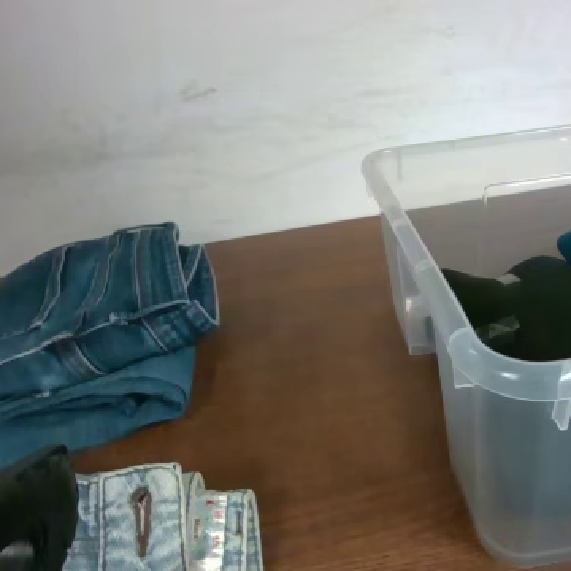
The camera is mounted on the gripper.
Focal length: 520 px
<question>How far forward until the jaws are level with the black garment near (548, 316)?</question>
<answer>20.0 cm</answer>
<question>Estimate how far the blue garment near (62, 370) sits to the left or right of the gripper tips.</question>
<answer>left by 17.8 cm</answer>
<question>Measured only along the gripper's pointing direction, how far away from the fingertips is the blue garment near (62, 370)?</question>
<answer>21.1 cm</answer>
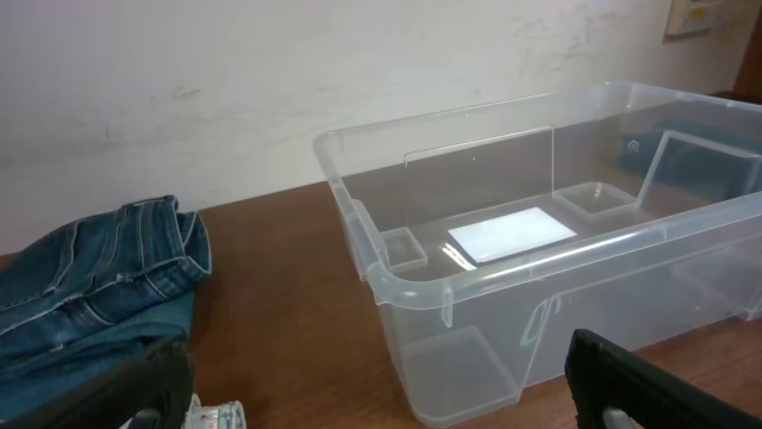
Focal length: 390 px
<question>How far forward until the jaws are level with the container near (551, 212)?</question>
<answer>35.3 cm</answer>
<question>Estimate how far the container near (551, 212) sits to the left or right of the gripper tips.</question>
<answer>right by 20.7 cm</answer>
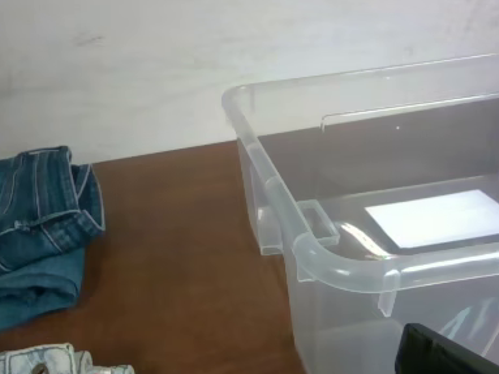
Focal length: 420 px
<question>How far forward until the jaws are level with the white label near (447, 218)?</question>
<answer>28.4 cm</answer>
<question>Estimate how far the container near (426, 166) sits to the left or right of the gripper tips.</question>
<answer>right by 24.4 cm</answer>
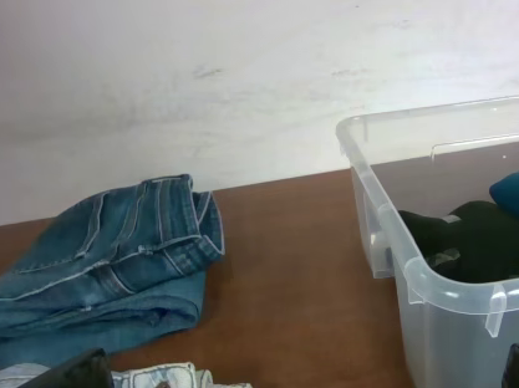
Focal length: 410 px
<question>How far forward until the jaws are level with the dark teal garment near (482, 248)?</question>
<answer>20.0 cm</answer>
<question>Estimate how far the dark teal garment near (482, 248) sits to the left or right of the gripper tips.</question>
<answer>right by 13.2 cm</answer>
